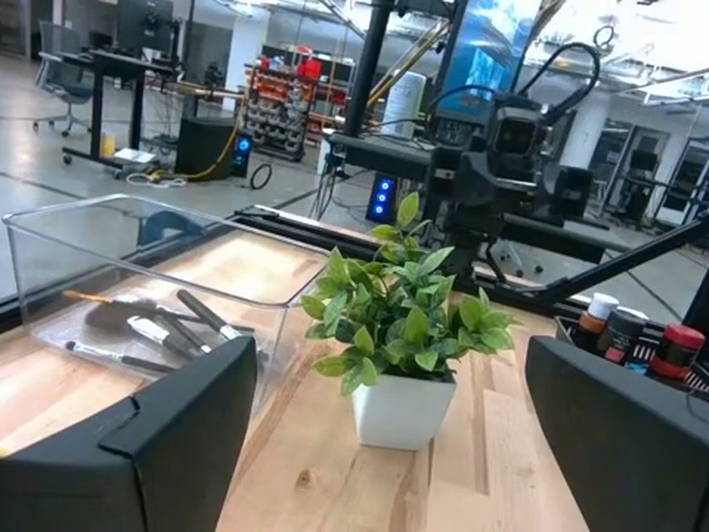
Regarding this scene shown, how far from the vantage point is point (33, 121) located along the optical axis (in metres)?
5.078

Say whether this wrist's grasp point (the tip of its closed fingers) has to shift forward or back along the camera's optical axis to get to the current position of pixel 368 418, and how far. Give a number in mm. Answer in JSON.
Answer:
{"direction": "forward", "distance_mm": 240}

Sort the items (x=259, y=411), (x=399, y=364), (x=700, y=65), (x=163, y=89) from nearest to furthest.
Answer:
(x=399, y=364) < (x=259, y=411) < (x=700, y=65) < (x=163, y=89)

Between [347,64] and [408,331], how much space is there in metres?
4.794

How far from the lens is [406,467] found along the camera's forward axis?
34.5 centimetres

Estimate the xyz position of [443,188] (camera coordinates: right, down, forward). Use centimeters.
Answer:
(10.7, -9.3, 57.8)

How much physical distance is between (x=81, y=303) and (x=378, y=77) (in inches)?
46.93

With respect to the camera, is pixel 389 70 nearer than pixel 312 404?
No

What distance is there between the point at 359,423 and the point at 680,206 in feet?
14.636

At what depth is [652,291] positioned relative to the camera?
12.778 feet

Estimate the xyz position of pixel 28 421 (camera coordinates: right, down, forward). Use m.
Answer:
(-0.212, 0.102, 0.306)

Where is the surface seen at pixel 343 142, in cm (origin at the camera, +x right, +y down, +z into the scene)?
(-2.9, -32.0, 124.5)

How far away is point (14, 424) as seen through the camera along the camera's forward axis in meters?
0.302

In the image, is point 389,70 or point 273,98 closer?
point 389,70

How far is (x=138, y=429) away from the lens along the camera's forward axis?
6.4cm

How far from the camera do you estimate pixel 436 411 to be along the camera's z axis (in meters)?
0.349

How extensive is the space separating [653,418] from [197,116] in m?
5.272

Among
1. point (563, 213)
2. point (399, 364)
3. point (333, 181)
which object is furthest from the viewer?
point (333, 181)

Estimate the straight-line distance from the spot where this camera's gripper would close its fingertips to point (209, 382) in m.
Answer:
0.045

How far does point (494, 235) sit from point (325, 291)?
462mm

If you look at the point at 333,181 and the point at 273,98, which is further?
the point at 273,98

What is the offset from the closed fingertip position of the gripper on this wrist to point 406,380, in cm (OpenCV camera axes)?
(2.7, 5.9, 22.1)

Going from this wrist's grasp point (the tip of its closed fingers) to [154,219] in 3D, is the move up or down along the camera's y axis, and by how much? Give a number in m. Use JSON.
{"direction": "up", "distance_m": 0.071}

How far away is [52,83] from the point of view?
4.581m

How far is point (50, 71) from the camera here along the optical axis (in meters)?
4.548

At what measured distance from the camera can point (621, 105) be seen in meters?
3.960

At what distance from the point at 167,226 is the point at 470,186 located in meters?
0.347
